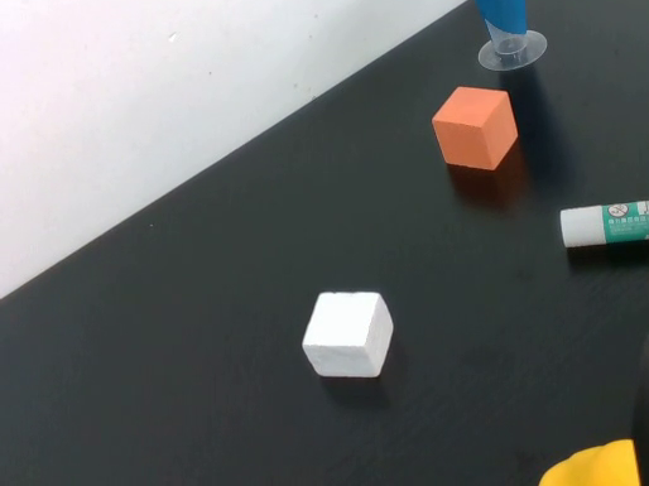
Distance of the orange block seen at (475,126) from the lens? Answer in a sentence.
From the lens, the orange block seen at (475,126) is about 46.6 cm away.
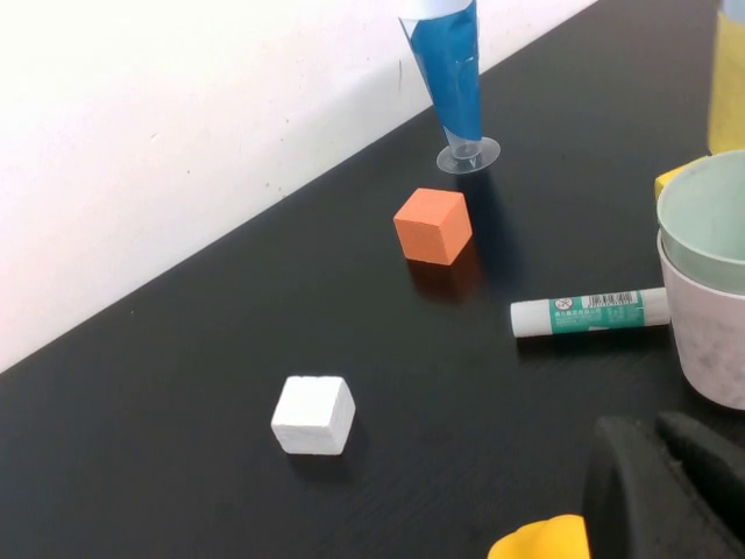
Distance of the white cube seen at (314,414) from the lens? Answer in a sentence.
From the lens, the white cube seen at (314,414) is about 38.3 cm away.
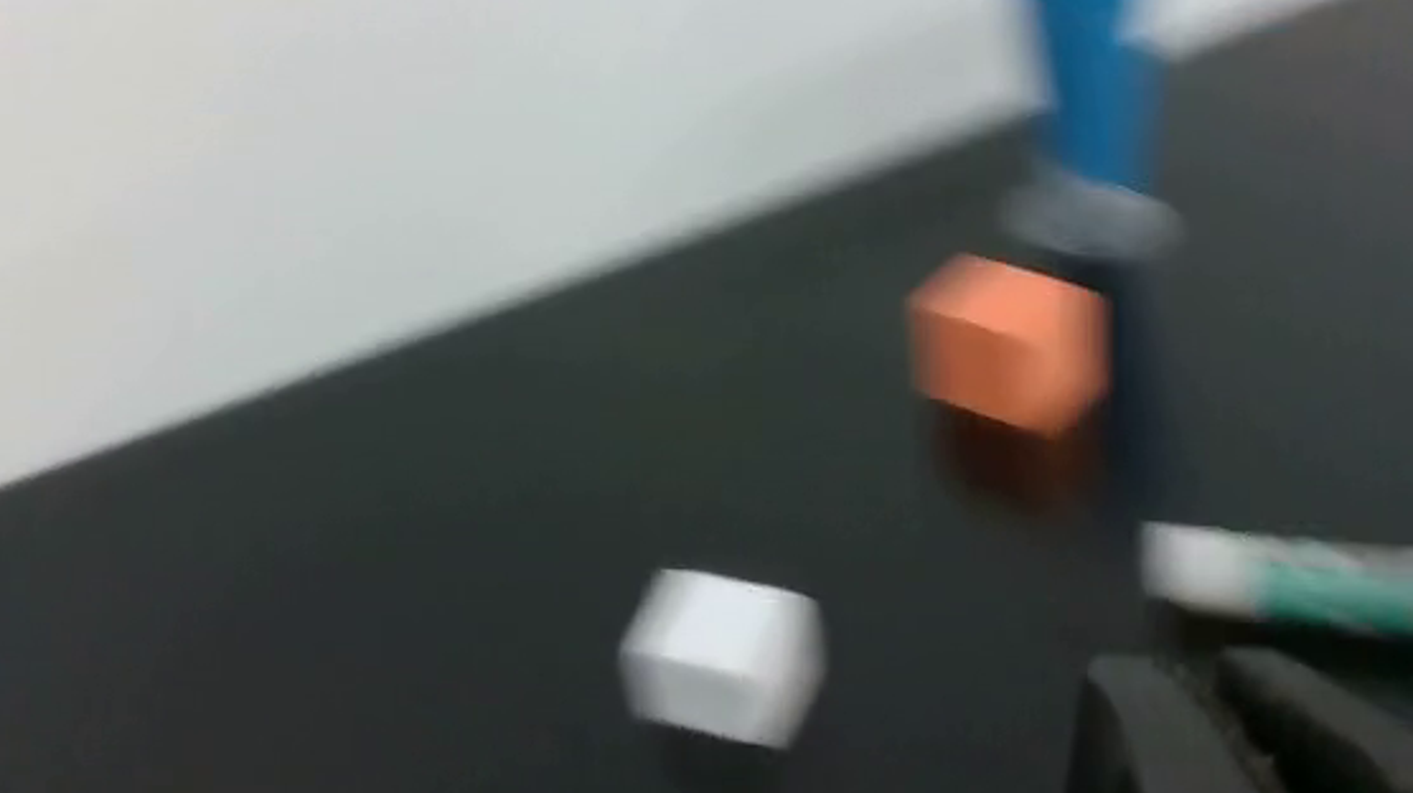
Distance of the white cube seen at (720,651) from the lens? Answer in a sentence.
From the lens, the white cube seen at (720,651) is about 41.5 cm away.
